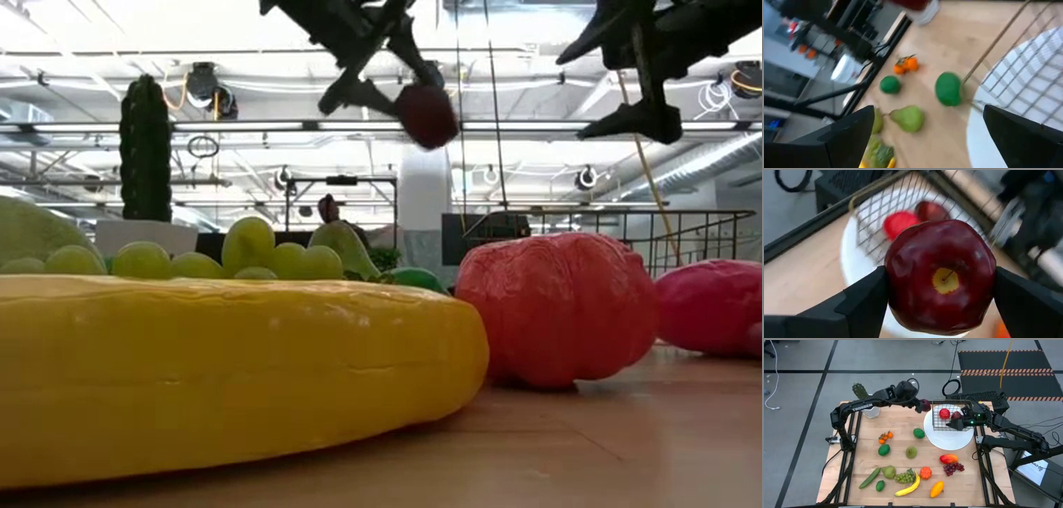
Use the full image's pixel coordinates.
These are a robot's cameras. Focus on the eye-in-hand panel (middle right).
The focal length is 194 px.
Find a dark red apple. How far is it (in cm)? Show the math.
Location: (941, 277)
Edges: (939, 221), (939, 334)
Size in pixels = 334 - 221 = 113 px
Actual size ≈ 5.5 cm
Distance from the camera = focal length × actual size / size in pixels = 194 × 5.5 / 113 = 9.4 cm
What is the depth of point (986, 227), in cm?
55.2
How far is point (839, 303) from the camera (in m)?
0.07
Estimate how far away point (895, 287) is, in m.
0.09
